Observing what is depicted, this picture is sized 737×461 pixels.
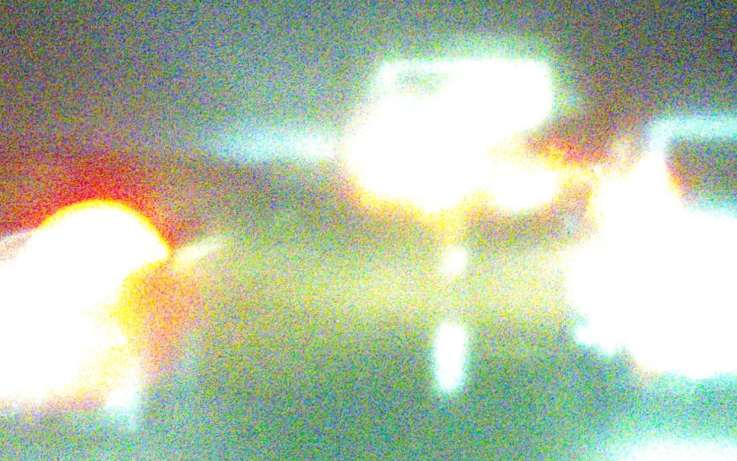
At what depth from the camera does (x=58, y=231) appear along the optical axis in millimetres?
10795

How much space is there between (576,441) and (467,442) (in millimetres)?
580

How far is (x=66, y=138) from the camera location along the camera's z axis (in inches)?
427

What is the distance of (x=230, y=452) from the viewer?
42.8 ft

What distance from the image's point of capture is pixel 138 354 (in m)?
10.8

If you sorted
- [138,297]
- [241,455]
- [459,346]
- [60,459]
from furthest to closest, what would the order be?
[459,346] > [241,455] > [138,297] > [60,459]

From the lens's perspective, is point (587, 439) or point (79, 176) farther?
point (587, 439)

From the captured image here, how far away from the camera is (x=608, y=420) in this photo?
43.4 ft

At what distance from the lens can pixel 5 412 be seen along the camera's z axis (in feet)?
35.0

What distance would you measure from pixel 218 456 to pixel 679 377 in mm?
2495

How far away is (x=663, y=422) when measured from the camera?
43.2 feet

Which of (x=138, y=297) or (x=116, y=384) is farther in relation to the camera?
(x=138, y=297)

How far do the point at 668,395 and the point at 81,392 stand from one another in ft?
12.0

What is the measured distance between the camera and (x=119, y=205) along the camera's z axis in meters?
10.8

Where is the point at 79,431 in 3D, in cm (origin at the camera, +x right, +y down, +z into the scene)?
(-121, 84, 1067)

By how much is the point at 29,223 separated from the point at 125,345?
0.66 meters

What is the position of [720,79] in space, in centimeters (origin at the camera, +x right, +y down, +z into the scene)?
(188, -80, 1340)

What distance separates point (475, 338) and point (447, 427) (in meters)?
6.65

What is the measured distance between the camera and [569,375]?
13114 mm

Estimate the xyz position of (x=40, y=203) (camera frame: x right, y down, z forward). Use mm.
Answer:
(-1413, -116, 10894)

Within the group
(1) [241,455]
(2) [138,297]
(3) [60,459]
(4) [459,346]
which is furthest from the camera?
(4) [459,346]

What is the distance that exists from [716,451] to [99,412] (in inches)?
148

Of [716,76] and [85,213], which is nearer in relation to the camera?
[85,213]
